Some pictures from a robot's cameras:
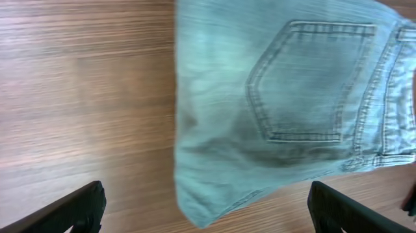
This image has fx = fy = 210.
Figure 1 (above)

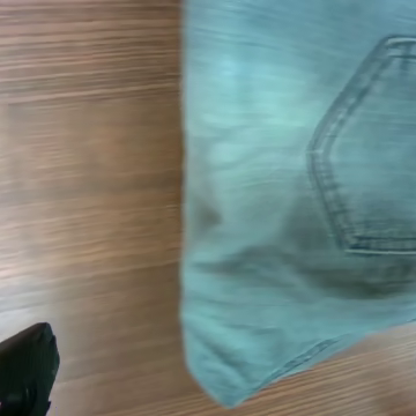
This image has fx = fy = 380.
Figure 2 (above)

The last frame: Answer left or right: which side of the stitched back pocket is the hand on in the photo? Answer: left
